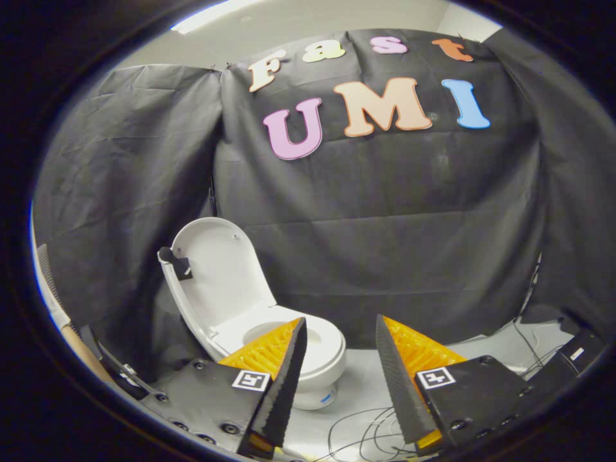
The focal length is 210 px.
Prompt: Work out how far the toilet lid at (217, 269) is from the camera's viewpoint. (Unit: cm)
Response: ~65.7 cm

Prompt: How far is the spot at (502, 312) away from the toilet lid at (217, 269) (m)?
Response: ~1.177 m

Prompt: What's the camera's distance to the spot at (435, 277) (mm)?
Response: ~695 mm

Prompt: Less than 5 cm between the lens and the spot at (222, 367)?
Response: no

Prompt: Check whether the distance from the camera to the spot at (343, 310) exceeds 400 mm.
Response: yes

